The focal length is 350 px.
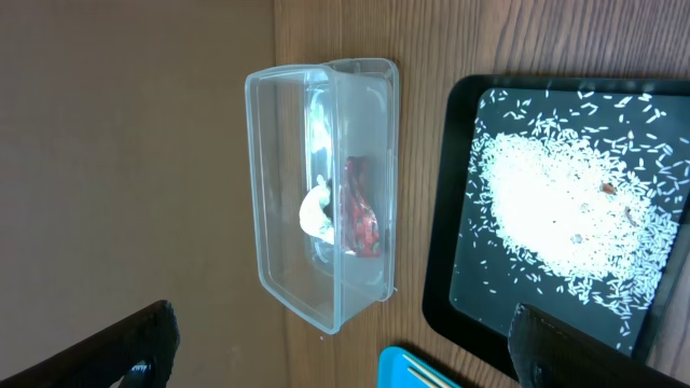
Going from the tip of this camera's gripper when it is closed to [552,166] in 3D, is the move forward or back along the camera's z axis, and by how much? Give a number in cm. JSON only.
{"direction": "forward", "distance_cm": 21.0}

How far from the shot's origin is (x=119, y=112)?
1.532ft

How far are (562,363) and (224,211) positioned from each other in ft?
1.905

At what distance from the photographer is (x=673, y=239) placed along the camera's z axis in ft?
0.831

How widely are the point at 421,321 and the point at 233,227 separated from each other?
1.153 ft

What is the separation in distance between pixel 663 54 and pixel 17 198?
0.645 metres

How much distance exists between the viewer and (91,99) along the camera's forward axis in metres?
0.444

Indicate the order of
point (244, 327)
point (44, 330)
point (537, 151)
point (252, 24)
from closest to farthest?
point (537, 151)
point (44, 330)
point (252, 24)
point (244, 327)

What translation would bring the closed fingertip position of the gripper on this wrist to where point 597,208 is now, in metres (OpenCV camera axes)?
(0.211, -0.022, 0.190)

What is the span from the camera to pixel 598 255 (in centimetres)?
29.1

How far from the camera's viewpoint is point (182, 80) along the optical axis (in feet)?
1.685

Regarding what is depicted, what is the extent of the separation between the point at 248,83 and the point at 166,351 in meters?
0.432

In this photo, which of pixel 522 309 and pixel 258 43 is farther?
pixel 258 43

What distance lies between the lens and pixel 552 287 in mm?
324

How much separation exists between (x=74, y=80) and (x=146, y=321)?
18.97 inches

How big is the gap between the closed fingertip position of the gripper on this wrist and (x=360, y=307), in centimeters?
37.3

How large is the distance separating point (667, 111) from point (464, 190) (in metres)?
0.173

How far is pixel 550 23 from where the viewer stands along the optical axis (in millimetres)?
289

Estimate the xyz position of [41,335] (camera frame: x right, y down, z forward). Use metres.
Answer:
(-0.394, 0.188, 0.455)

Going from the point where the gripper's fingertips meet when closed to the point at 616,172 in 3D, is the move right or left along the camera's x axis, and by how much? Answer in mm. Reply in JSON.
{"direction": "right", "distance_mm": 215}

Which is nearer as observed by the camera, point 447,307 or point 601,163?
point 601,163

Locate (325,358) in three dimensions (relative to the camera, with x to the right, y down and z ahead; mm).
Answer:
(-31, 308, 646)

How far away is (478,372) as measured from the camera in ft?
1.324

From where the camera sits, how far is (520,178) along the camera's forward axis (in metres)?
0.328

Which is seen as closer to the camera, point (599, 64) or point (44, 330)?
point (599, 64)

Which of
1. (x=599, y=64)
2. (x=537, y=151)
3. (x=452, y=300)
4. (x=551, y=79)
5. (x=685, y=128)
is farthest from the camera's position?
(x=452, y=300)

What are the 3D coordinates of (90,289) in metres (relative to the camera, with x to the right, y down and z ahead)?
(-0.350, 0.135, 0.482)
